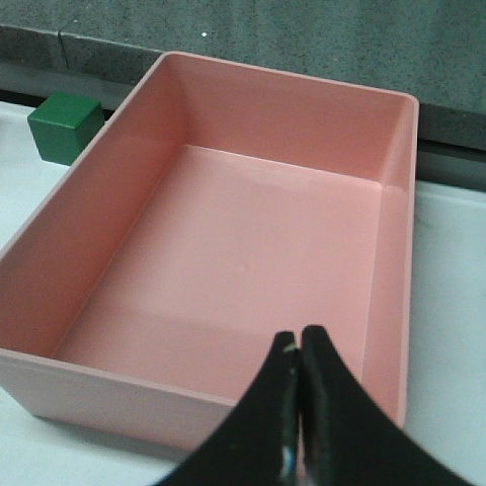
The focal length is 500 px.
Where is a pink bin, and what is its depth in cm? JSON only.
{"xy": [235, 212], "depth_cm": 47.2}
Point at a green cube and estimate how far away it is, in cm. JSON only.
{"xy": [67, 120], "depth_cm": 46.6}
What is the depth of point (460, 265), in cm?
46.0
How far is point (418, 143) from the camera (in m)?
0.51
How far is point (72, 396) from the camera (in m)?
0.28
